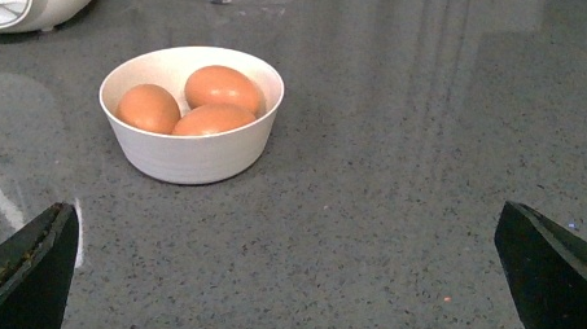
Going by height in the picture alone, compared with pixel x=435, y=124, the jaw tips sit lower.
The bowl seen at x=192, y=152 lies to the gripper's left.
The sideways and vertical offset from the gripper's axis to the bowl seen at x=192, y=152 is 1 in to the left and 4 in down.
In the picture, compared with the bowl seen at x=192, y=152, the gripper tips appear lower.
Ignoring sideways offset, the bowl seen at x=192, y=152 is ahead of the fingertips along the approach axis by 6 in.
